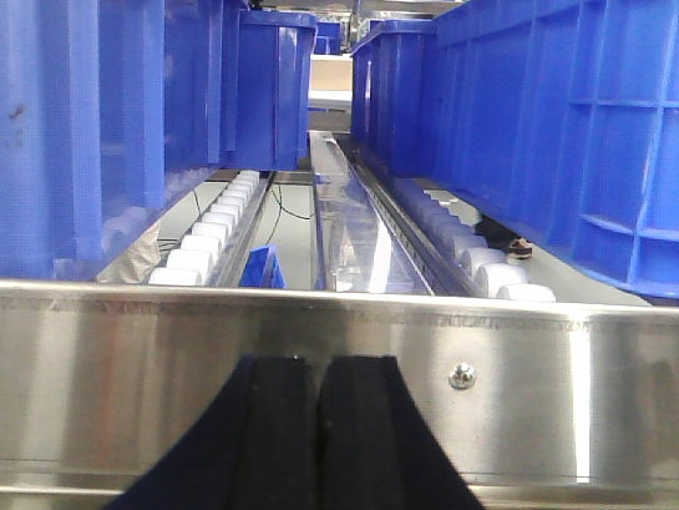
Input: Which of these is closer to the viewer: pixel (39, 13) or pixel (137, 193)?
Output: Pretty sure it's pixel (39, 13).
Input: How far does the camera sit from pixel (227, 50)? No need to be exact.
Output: Roughly 61 cm from the viewpoint.
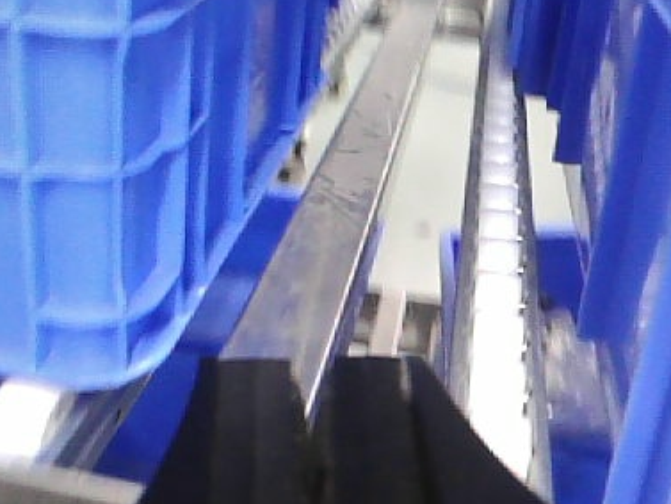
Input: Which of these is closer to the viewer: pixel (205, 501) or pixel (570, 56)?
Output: Pretty sure it's pixel (205, 501).
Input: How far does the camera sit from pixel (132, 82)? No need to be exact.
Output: Roughly 27 cm from the viewpoint.
